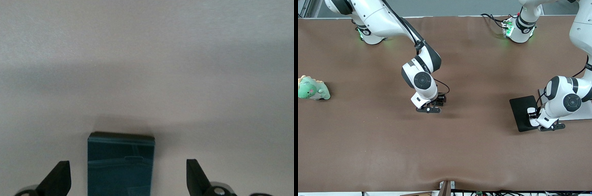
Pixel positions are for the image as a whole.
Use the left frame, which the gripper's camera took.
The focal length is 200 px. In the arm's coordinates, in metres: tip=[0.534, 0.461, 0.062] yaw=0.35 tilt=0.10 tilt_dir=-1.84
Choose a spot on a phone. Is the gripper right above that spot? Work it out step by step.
Phone: pixel (121, 170)
Going straight down, the gripper lands at: (133, 141)
Error right in the picture ≈ -0.013 m
Error up in the picture ≈ -0.033 m
Picture right, in the arm's axes = (cos(yaw), sin(yaw)) = (cos(0.35), sin(0.35)) = (0.939, 0.343)
Picture up, in the arm's axes = (-sin(yaw), cos(yaw)) = (-0.343, 0.939)
Move = error right × picture right + error up × picture up = -0.013 × (0.939, 0.343) + (-0.033) × (-0.343, 0.939) = (-0.001, -0.035) m
New position = tip + move = (0.534, 0.461) + (-0.001, -0.035) = (0.533, 0.426) m
Distance to move = √((-0.001)² + (-0.035)²) = 0.035 m
Lined up (within 0.02 m)? 0.035 ≥ 0.02, so no
